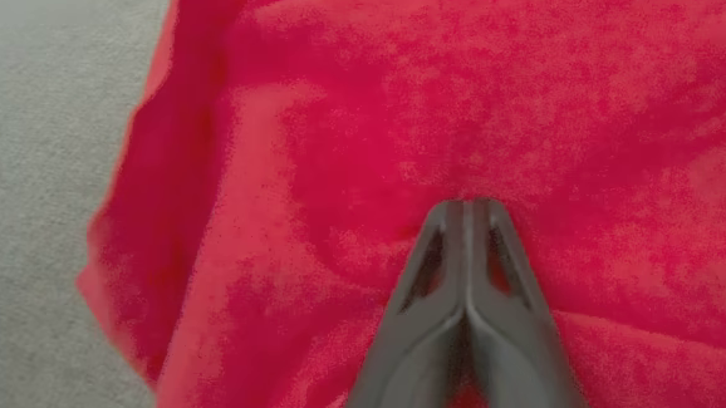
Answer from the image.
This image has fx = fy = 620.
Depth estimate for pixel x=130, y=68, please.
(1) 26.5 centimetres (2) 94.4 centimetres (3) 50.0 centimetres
(1) 26.5 centimetres
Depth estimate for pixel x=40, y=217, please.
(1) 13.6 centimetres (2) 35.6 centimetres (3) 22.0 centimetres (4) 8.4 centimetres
(3) 22.0 centimetres
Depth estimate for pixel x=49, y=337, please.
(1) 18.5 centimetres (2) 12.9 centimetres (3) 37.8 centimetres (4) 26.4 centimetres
(1) 18.5 centimetres
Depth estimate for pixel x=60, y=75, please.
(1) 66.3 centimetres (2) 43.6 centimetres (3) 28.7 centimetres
(3) 28.7 centimetres
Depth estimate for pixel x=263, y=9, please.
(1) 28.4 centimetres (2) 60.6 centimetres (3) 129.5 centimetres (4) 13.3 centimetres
(4) 13.3 centimetres
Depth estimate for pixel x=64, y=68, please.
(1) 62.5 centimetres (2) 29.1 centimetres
(2) 29.1 centimetres
